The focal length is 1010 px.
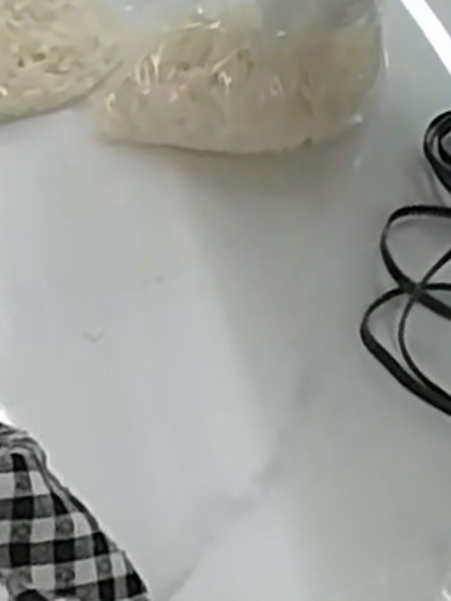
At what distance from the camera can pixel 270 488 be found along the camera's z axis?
0.955 ft

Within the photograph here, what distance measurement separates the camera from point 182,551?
0.907 ft

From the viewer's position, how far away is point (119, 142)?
14.35 inches

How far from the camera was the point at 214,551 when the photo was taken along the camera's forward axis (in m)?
0.277

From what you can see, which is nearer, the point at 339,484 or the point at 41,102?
the point at 339,484

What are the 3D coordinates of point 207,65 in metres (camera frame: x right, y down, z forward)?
(-0.006, -0.080, 0.338)

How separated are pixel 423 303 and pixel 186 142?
3.84 inches

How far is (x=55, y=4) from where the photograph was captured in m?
0.372

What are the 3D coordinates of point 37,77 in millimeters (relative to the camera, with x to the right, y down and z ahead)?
(-70, -83, 370)

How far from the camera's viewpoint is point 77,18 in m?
0.373

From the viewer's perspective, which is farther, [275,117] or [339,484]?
[275,117]

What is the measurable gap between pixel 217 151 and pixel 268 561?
0.143 metres

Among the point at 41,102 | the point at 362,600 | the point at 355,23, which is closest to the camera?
the point at 362,600

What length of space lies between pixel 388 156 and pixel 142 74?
0.317ft

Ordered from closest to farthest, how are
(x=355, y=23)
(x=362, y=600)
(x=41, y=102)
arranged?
1. (x=362, y=600)
2. (x=355, y=23)
3. (x=41, y=102)

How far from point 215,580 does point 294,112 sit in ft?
0.522

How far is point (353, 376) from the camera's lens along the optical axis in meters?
0.317

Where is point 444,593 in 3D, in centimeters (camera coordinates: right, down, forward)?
(5.5, 7.3, 27.3)

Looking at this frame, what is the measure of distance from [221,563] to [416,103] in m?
0.186

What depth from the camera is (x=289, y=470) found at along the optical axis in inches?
11.63

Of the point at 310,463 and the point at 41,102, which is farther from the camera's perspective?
the point at 41,102

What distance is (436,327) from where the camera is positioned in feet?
1.071
